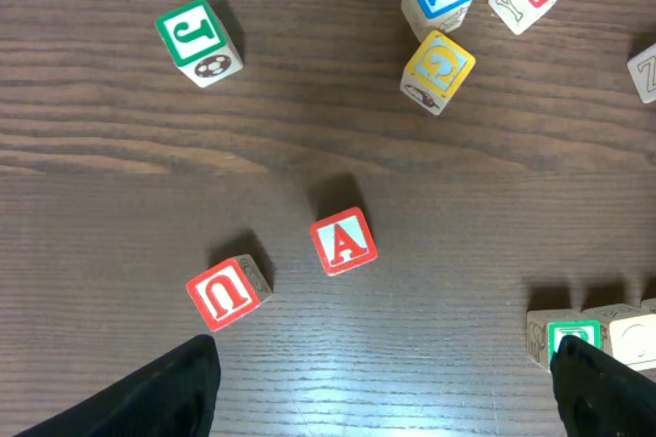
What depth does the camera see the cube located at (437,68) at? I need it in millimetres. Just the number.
217
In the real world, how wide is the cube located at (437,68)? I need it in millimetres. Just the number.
30
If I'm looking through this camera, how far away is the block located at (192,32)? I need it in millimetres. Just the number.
211
